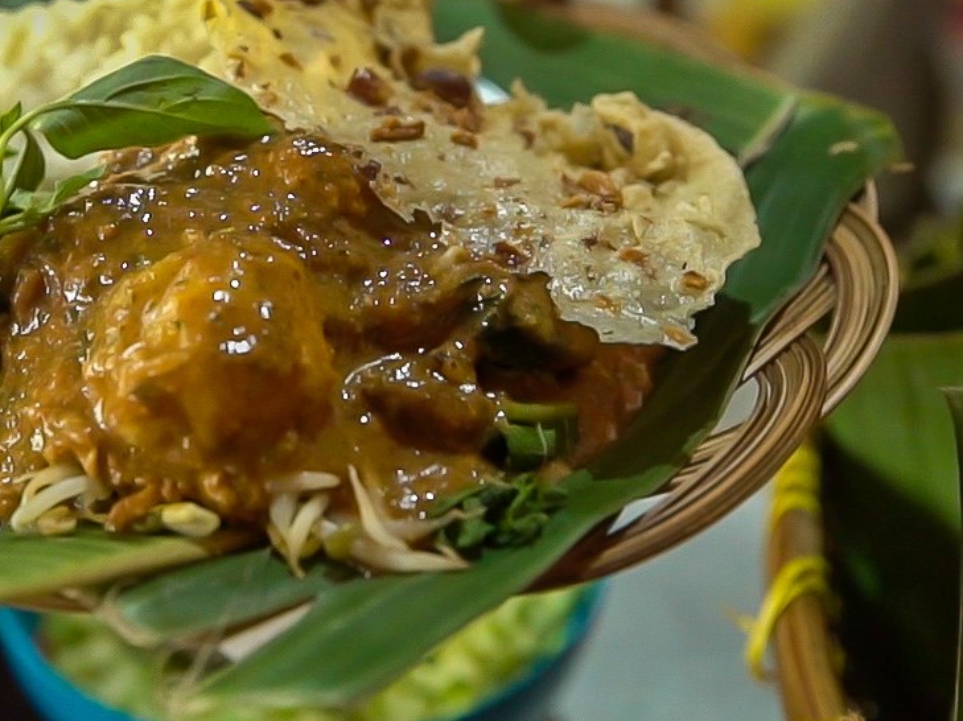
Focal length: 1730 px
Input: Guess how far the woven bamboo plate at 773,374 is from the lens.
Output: 0.367 meters
